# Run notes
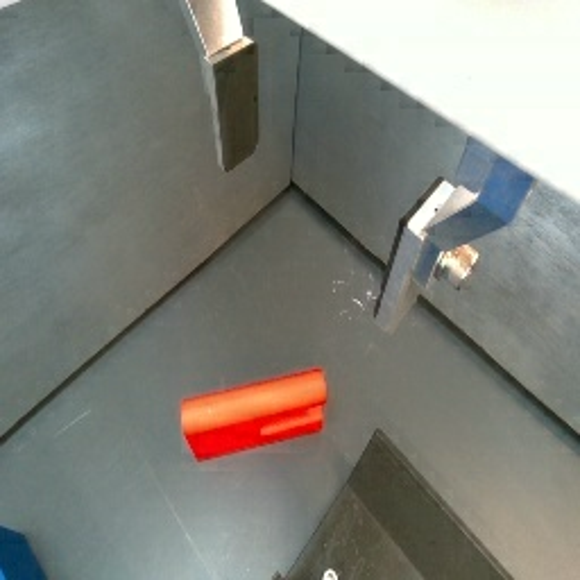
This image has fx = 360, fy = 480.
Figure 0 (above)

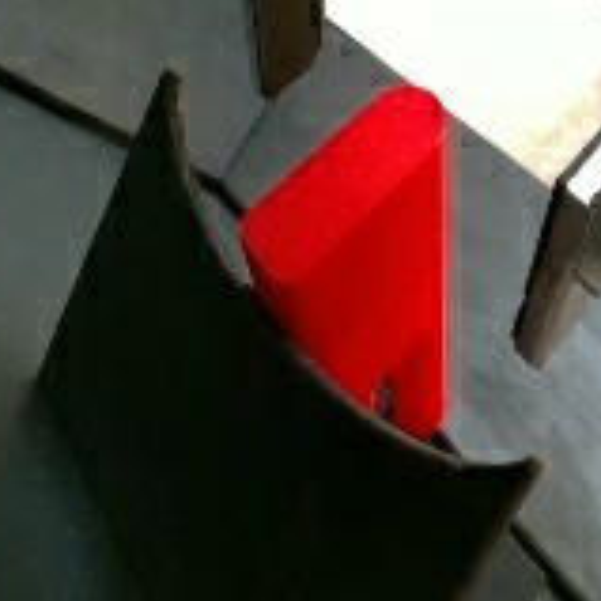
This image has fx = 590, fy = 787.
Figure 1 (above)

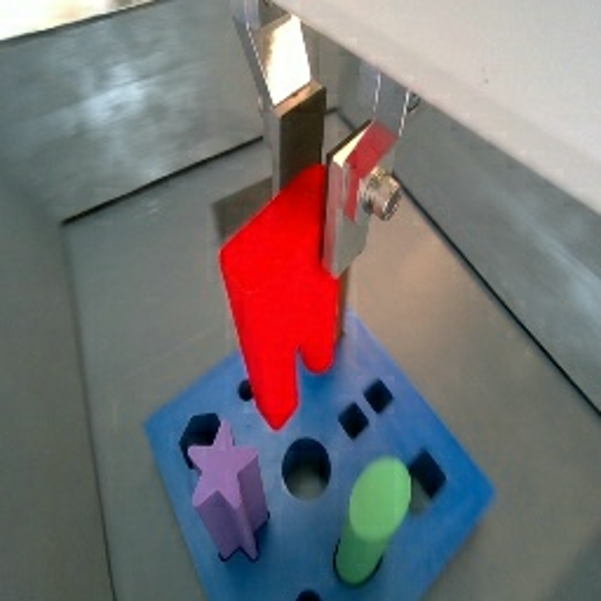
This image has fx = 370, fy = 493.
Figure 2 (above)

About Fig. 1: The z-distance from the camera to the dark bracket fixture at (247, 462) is 12.7 centimetres.
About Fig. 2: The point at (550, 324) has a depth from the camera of 43.0 centimetres.
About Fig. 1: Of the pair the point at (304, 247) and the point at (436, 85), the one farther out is the point at (436, 85).
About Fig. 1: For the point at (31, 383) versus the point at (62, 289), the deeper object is the point at (62, 289).
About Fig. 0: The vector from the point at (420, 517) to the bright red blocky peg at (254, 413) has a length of 12.2 centimetres.
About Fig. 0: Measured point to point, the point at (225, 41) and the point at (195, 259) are 24.9 centimetres apart.
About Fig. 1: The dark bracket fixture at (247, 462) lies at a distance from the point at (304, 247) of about 3.6 centimetres.
